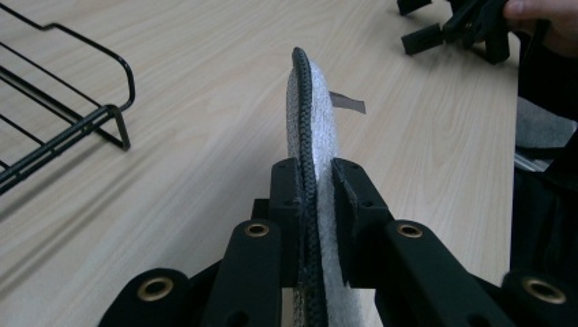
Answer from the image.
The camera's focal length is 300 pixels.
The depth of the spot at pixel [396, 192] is 229 mm.
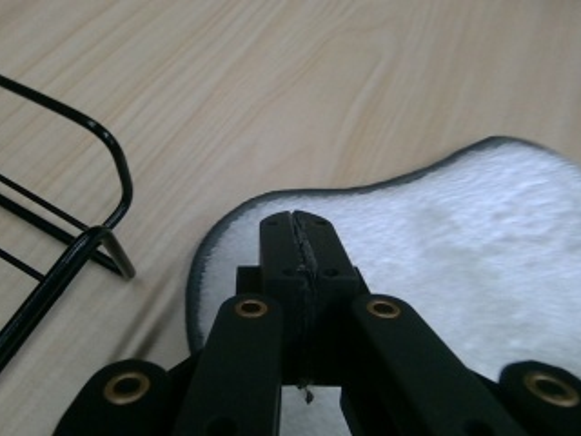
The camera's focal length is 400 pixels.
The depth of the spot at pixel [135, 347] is 128 mm.
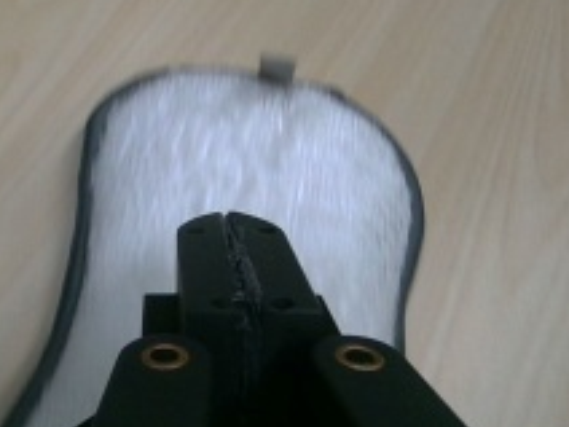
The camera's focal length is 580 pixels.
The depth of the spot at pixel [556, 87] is 231 mm.
